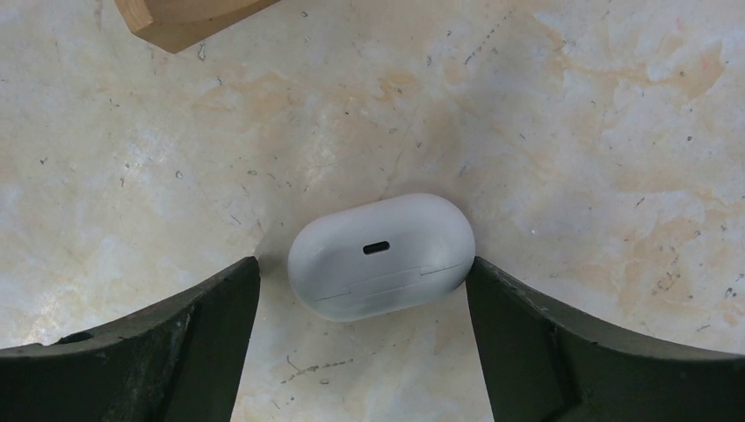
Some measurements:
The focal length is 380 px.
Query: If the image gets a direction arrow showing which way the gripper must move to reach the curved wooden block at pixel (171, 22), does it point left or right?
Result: left
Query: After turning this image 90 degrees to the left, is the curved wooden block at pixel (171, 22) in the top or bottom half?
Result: bottom
